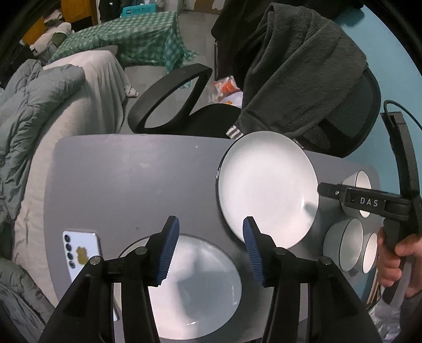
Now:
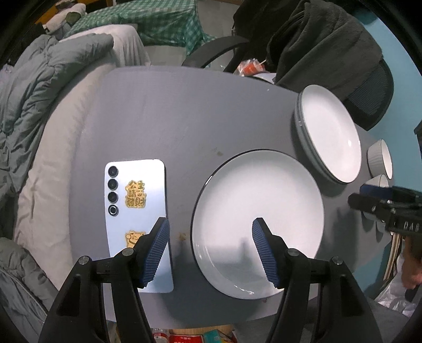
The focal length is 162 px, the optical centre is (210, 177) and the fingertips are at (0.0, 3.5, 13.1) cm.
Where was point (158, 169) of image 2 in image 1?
[94, 240]
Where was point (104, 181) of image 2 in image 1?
[63, 244]
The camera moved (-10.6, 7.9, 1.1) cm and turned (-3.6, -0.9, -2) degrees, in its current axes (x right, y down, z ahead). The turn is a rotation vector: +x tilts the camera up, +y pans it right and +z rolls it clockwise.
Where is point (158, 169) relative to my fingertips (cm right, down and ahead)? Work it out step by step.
Match in image 1: (94, 240)
Lens distortion: too large to triangulate
Depth ~ 16.4 cm
Right of the camera ~ -5.5 cm
Down from the camera ~ -0.9 cm
Offset = (right, down, depth) - fingertips = (-5.5, -0.9, 16.4) - (0.0, 3.5, 13.1) = (-5.5, -4.4, 3.3) cm
Would closing now pinch that exact spot? no
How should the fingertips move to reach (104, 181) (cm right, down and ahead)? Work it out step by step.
Match in image 1: (63, 244)
Lens distortion: too large to triangulate
Depth ~ 15.2 cm
Right of the camera ~ -11.8 cm
Down from the camera ~ 0.4 cm
Offset = (right, down, depth) - fingertips = (-11.8, 0.4, 15.2) - (0.0, 3.5, 13.1) = (-11.8, -3.1, 2.1) cm
Would closing now pinch that exact spot? no
